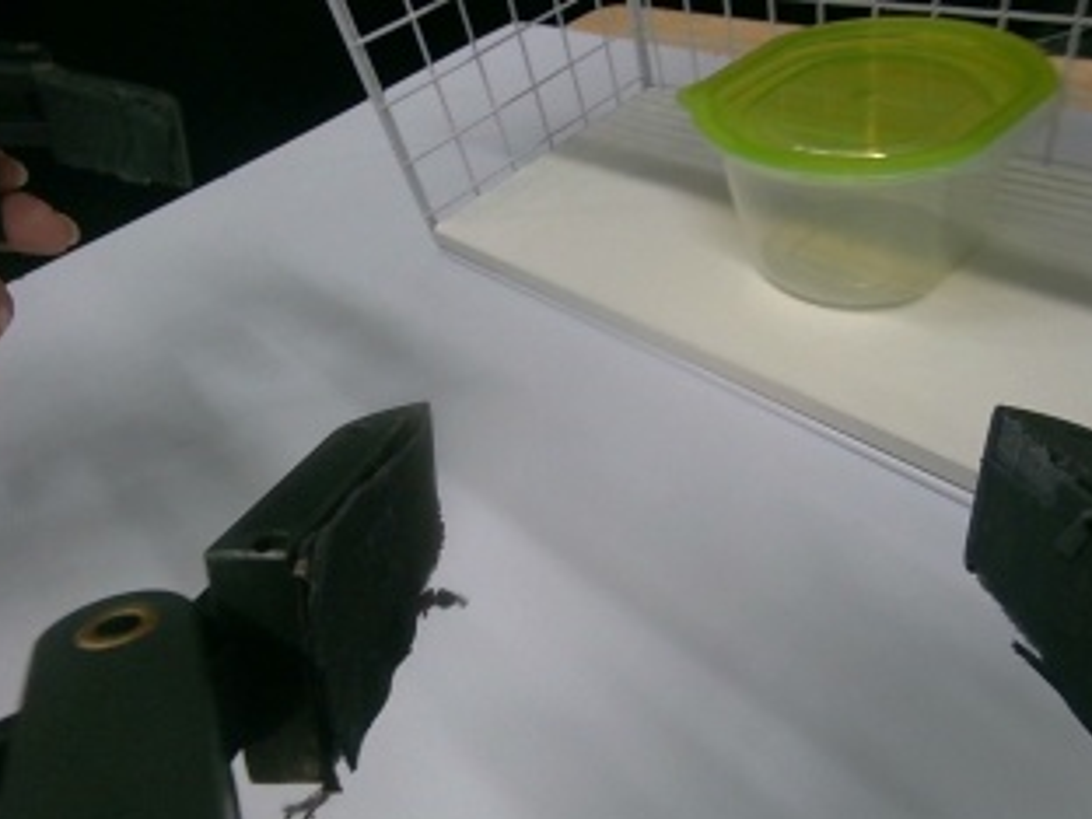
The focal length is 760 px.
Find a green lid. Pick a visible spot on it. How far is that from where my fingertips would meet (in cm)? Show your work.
Where the fingertips would meet: pixel (688, 463), depth ≈ 11.2 cm
Green lid: pixel (880, 96), depth ≈ 25.9 cm
Forward = object depth - fingertip depth = 25.9 - 11.2 = 14.7 cm
Right of the fingertips ≈ 7.7 cm
Down from the fingertips ≈ -11.7 cm
Distance = sqrt(forward^2 + right^2 + down^2) = sqrt(14.7^2 + 7.7^2 + (-11.7)^2) = 20.3 cm
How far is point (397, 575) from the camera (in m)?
0.083
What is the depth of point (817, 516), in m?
0.221
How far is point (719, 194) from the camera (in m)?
0.325
